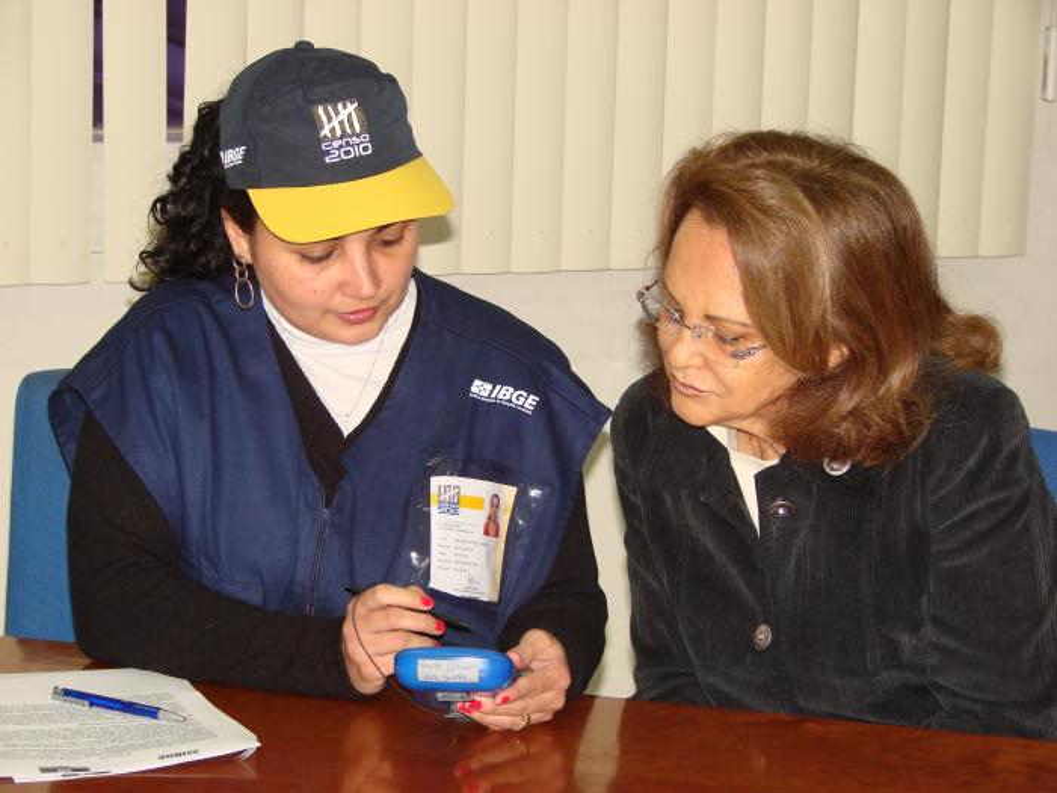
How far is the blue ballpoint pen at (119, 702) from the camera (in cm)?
173.1
